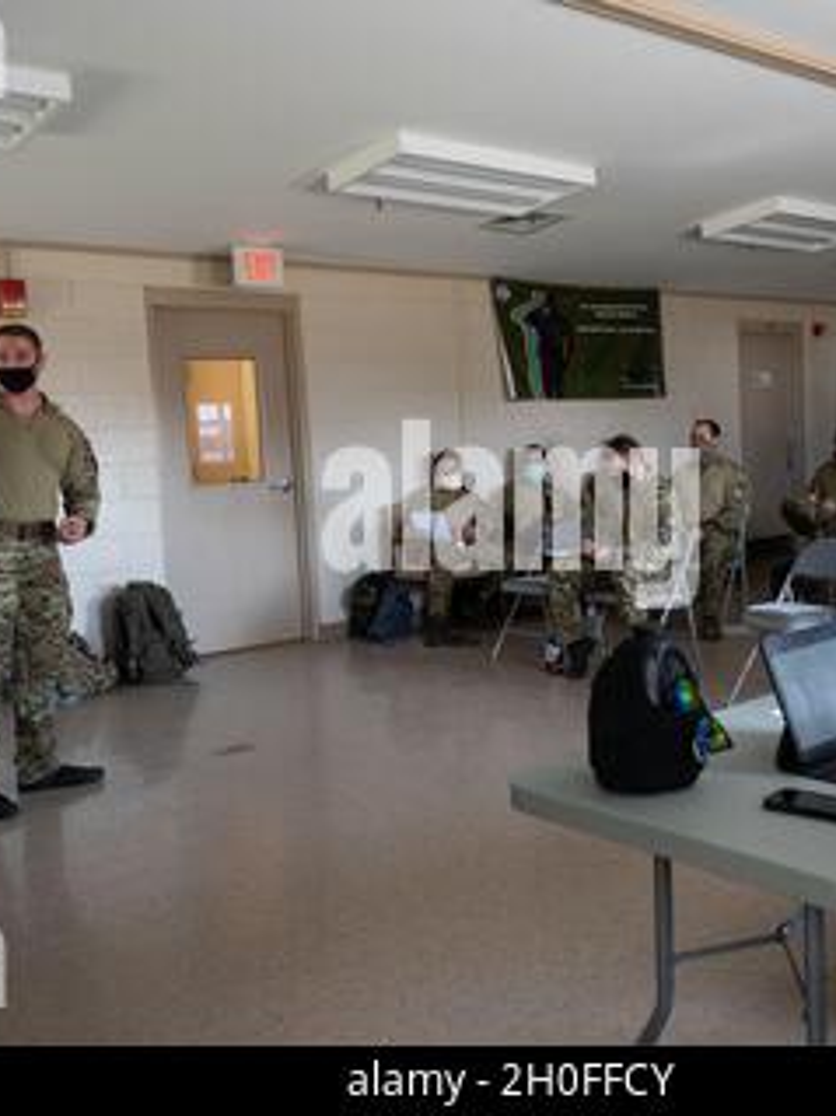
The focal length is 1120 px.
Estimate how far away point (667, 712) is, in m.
1.78
